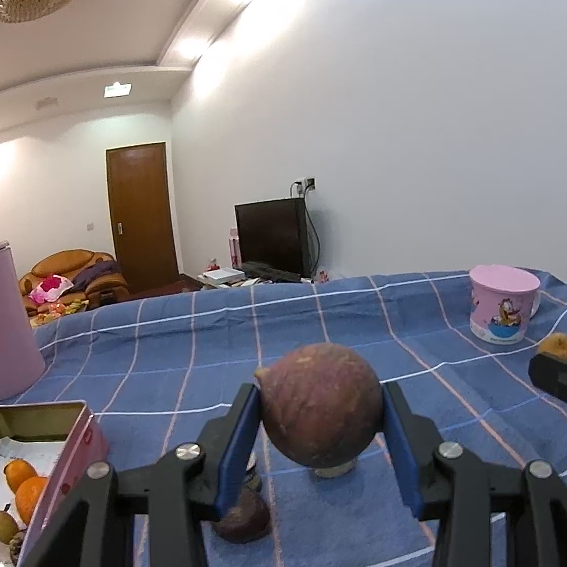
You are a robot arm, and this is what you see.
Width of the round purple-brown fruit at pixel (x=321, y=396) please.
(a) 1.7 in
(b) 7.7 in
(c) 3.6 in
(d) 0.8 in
(a) 1.7 in
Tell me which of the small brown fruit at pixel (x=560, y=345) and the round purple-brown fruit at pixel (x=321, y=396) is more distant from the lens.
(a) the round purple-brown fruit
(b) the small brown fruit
(b) the small brown fruit
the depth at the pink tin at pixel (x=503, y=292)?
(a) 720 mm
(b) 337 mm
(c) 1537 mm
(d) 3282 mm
(b) 337 mm
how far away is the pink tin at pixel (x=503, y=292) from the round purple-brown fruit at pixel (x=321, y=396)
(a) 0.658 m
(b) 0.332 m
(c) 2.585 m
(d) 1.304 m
(b) 0.332 m
